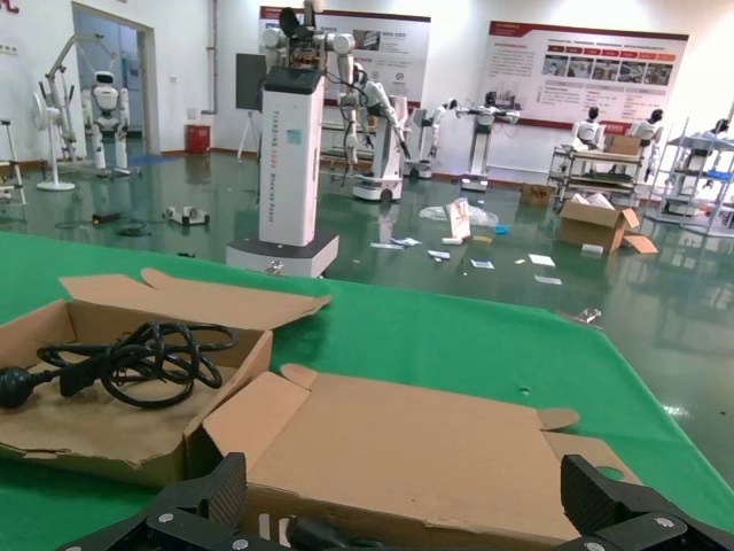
Find which of point (203, 101) and point (12, 191) lies farther from the camera. Answer in JSON.
=> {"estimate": "point (203, 101)"}
Depth order question: does point (322, 82) come after point (205, 210) going away from the camera? Answer in JSON.
=> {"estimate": false}
quick q: point (616, 219) under 8.7m from the cam? Answer in JSON.
=> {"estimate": true}
Which has more distance from the camera: point (396, 46) or point (661, 240)? Answer in JSON.
=> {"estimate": "point (396, 46)"}
